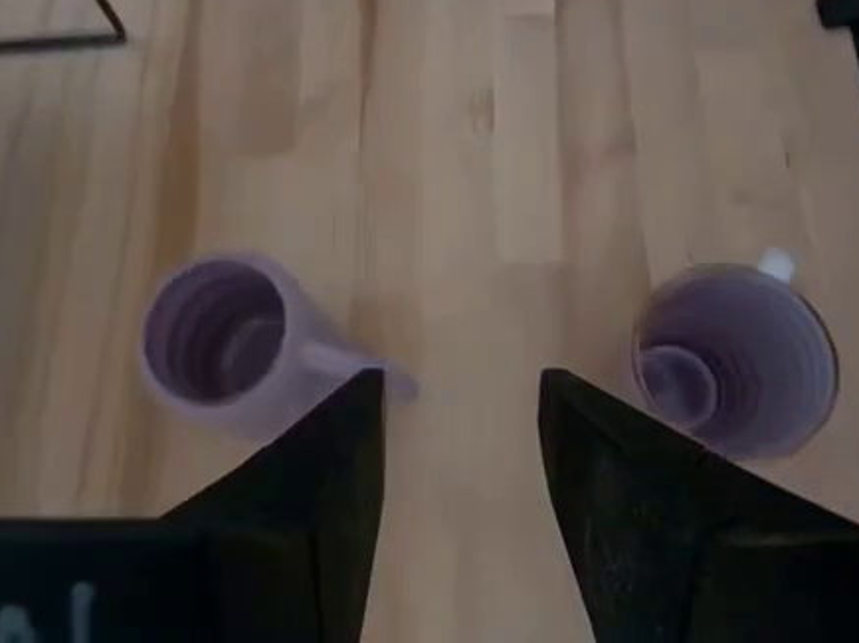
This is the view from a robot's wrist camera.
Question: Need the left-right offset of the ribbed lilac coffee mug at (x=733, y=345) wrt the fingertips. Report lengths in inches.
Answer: 6.3in to the right.

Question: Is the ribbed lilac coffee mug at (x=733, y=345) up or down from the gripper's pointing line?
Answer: Down.

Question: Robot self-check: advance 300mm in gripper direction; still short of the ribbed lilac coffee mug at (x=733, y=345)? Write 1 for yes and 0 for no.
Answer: 0

